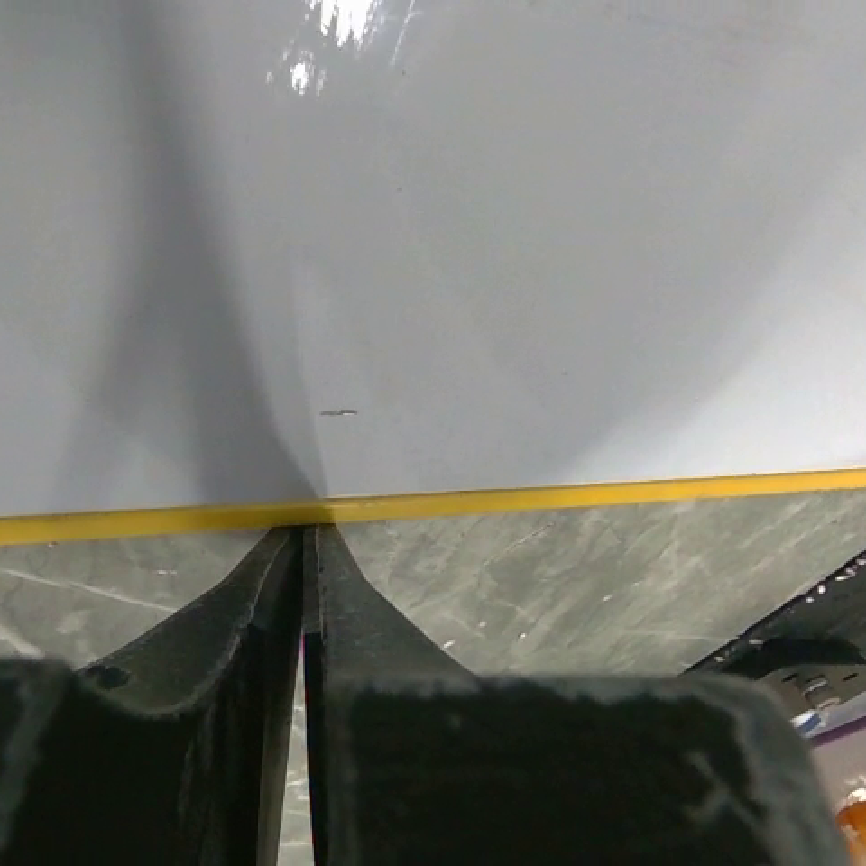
Estimate the camera's range to the glossy whiteboard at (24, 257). Give it in inches. Answer in a sentence.
Answer:
It's 3.7 in away.
Operator check: the glossy whiteboard left or right of TCP? Tell me briefly.
Answer:
Left, no doubt.
